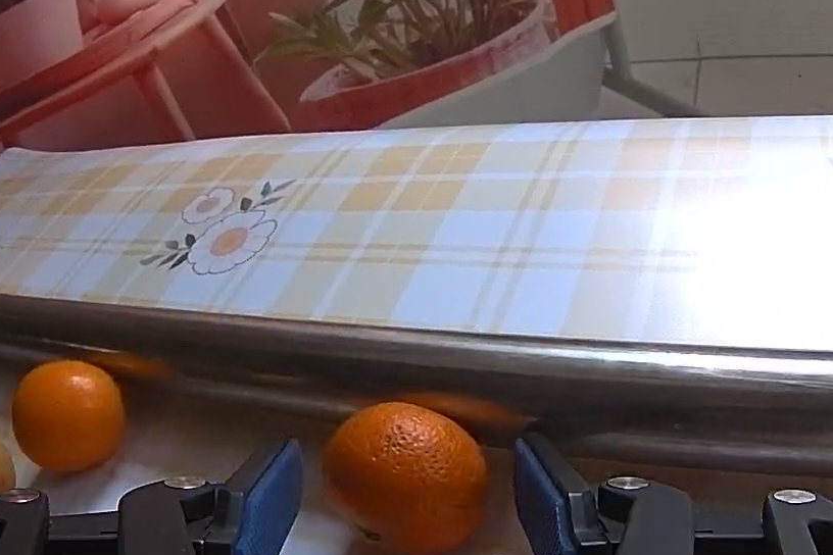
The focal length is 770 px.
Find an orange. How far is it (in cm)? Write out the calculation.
Position in the image: (404, 470)
Edge pixels: (353, 415), (467, 539)
Size in the image = sqrt((467 - 353)**2 + (539 - 415)**2) = 168 px
Physical size ~ 3.7 cm
Distance from the camera = focal length * physical size / size in the image = 770 * 3.7 / 168 = 17.0 cm
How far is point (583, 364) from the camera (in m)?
0.16
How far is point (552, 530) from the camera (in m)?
0.11
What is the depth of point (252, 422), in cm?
22.1
